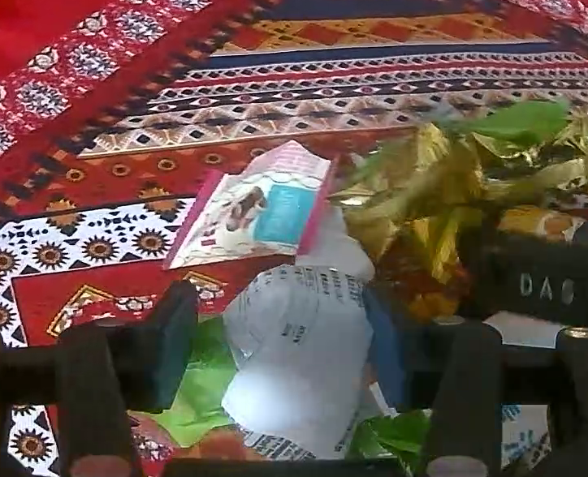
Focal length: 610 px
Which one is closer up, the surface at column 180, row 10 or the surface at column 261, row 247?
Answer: the surface at column 261, row 247
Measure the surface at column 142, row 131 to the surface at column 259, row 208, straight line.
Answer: 107 millimetres
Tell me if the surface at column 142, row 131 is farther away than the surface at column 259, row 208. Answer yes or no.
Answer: yes
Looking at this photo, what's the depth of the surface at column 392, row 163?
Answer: 274 millimetres
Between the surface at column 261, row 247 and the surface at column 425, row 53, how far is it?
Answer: 202 millimetres
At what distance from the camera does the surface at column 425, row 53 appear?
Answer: 372 millimetres
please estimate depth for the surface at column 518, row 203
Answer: 270 millimetres
